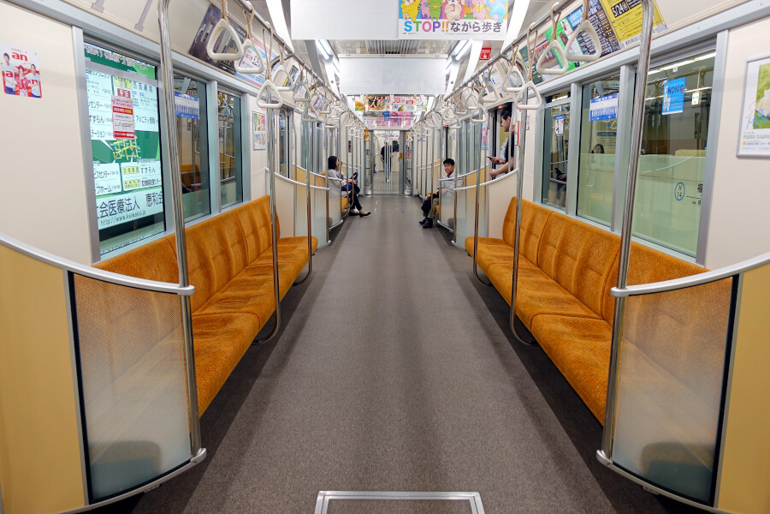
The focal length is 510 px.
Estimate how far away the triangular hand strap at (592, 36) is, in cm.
166.3
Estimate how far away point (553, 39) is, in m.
1.96
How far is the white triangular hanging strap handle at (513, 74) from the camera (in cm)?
282.1
